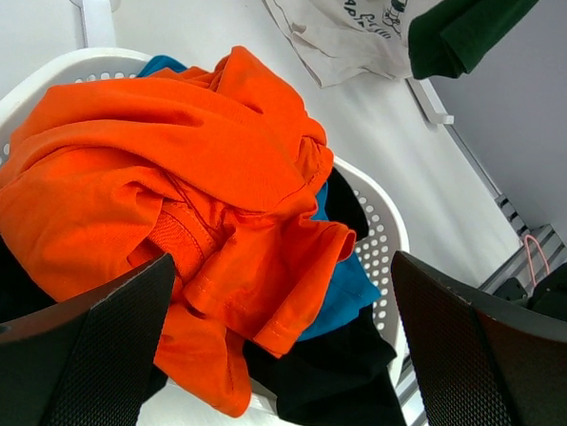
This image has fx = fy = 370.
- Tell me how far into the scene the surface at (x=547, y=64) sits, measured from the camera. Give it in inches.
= 24.0
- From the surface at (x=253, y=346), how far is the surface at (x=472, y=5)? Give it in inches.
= 16.5
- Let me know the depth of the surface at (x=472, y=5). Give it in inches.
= 15.9
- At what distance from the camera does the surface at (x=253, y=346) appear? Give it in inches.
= 10.5
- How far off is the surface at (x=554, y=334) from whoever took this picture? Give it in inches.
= 2.7
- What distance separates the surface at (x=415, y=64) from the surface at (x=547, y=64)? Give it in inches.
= 12.0
